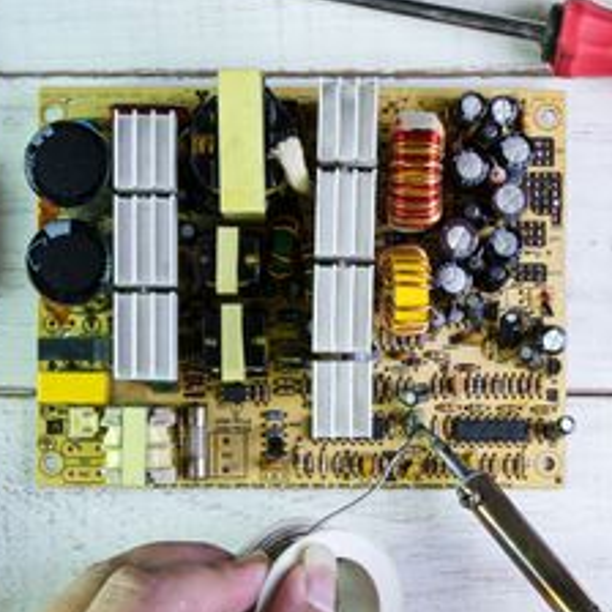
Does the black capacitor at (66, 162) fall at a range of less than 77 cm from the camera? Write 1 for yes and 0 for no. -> 1
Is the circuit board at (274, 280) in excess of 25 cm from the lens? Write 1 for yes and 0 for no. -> 1
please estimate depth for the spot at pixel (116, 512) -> 52.1 cm
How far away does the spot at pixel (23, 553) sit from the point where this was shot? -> 52.3 cm
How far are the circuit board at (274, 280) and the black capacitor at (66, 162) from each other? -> 6.4 cm
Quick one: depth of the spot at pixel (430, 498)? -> 52.0 cm
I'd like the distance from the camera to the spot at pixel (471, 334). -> 51.7 cm
